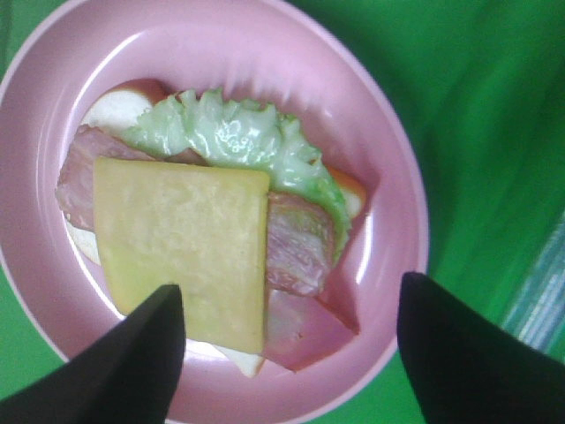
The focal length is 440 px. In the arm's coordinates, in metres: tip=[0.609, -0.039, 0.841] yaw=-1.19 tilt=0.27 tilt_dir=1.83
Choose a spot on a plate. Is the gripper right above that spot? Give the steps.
Plate: pixel (259, 49)
Where the gripper would land: (322, 221)
Offset right in the picture: about -0.034 m
Offset up in the picture: about 0.066 m
Picture right, in the arm's axes = (cos(yaw), sin(yaw)) = (cos(-1.19), sin(-1.19)) = (0.372, -0.928)
Picture up, in the arm's axes = (-sin(yaw), cos(yaw)) = (0.928, 0.372)
Move = offset right * picture right + offset up * picture up = -0.034 * (0.372, -0.928) + 0.066 * (0.928, 0.372) = (0.049, 0.056) m
Target = tip + move = (0.609, -0.039) + (0.049, 0.056) = (0.658, 0.017) m
Length of the move = sqrt(0.049^2 + 0.056^2) = 0.074 m
Lined up (within 0.02 m)? 0.074 >= 0.02, so no
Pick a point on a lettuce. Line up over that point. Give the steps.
Lettuce: pixel (236, 134)
Where the gripper would land: (322, 221)
Offset right in the picture: about -0.039 m
Offset up in the picture: about 0.033 m
Picture right, in the arm's axes = (cos(yaw), sin(yaw)) = (cos(-1.19), sin(-1.19)) = (0.372, -0.928)
Picture up, in the arm's axes = (-sin(yaw), cos(yaw)) = (0.928, 0.372)
Move = offset right * picture right + offset up * picture up = -0.039 * (0.372, -0.928) + 0.033 * (0.928, 0.372) = (0.016, 0.048) m
Target = tip + move = (0.609, -0.039) + (0.016, 0.048) = (0.625, 0.009) m
Length of the move = sqrt(0.016^2 + 0.048^2) = 0.051 m
Already lined up (within 0.02 m)? 0.051 >= 0.02, so no
